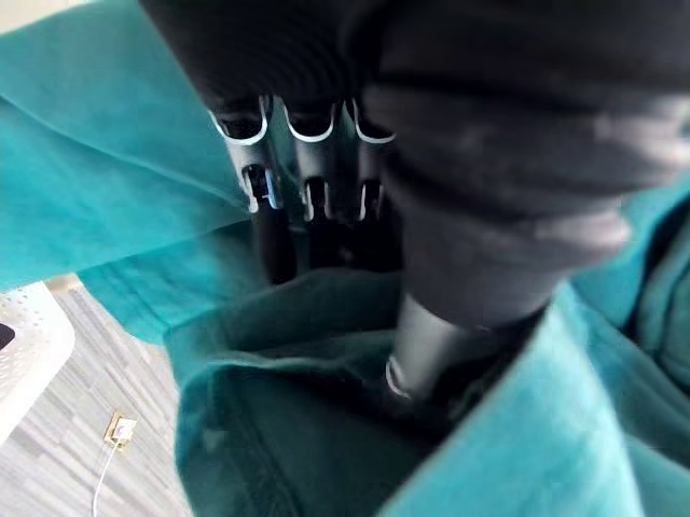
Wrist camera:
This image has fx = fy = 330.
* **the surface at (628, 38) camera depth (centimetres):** 3.3
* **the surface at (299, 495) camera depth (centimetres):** 7.7
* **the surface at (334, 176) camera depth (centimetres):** 10.4
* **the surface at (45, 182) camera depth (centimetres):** 11.8
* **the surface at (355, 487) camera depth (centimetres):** 7.3
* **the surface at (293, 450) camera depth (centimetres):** 8.1
